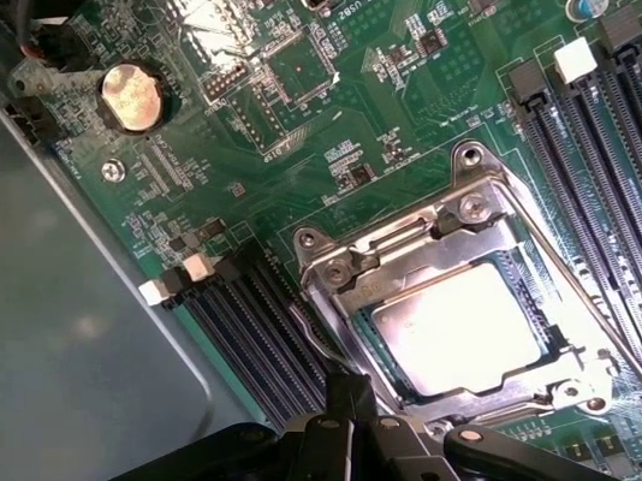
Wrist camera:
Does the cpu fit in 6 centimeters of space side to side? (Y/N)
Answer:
Y.
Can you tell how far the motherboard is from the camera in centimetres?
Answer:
14.6 centimeters.
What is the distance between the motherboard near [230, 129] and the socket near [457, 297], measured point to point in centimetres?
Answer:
8.7 centimeters.
